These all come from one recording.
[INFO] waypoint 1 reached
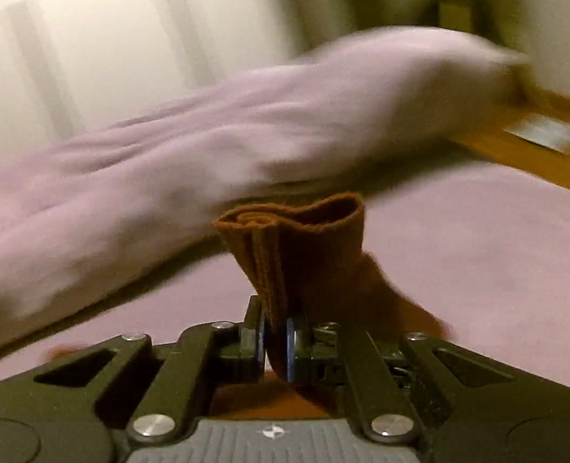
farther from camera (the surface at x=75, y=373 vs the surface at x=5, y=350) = surface at x=5, y=350
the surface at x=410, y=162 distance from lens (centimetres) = 53
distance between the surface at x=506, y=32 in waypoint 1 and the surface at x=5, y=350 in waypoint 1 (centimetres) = 216
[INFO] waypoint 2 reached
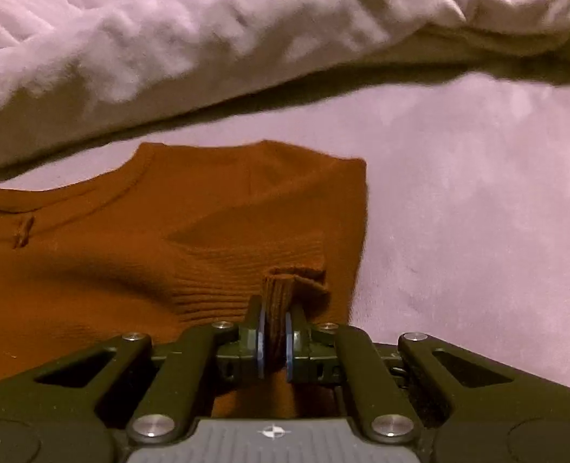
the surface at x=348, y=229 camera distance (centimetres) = 21
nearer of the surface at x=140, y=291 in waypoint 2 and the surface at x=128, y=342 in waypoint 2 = surface at x=128, y=342 in waypoint 2
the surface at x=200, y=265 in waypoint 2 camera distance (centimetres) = 18
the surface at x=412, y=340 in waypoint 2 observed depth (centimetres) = 9
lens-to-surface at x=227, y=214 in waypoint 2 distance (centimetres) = 21
